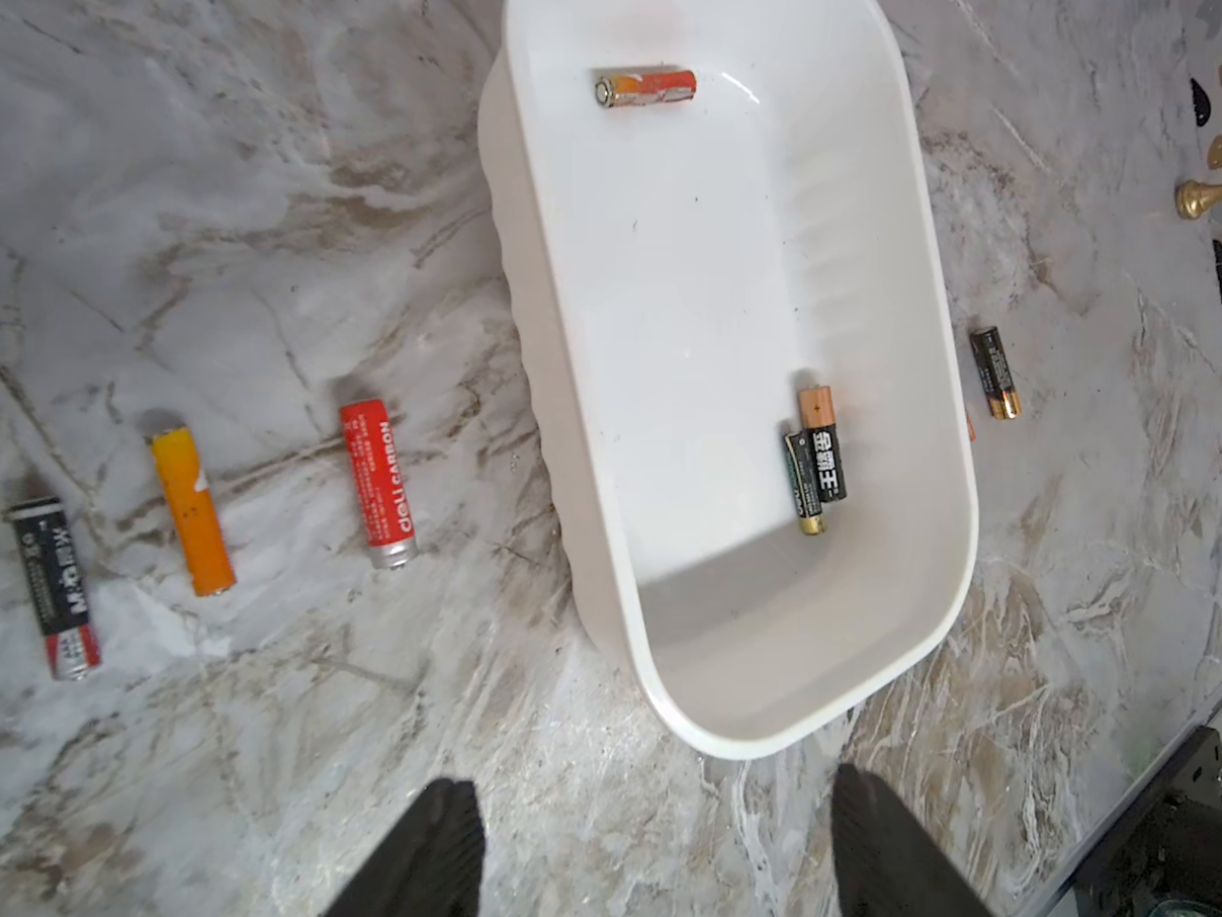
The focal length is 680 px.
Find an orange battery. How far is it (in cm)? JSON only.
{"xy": [175, 455], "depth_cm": 18.3}
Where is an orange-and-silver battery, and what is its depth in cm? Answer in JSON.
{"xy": [620, 88], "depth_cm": 26.2}
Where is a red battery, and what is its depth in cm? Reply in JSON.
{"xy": [363, 417], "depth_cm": 20.5}
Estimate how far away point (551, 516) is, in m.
0.248
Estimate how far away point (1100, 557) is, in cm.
44.7
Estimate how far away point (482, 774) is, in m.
0.230
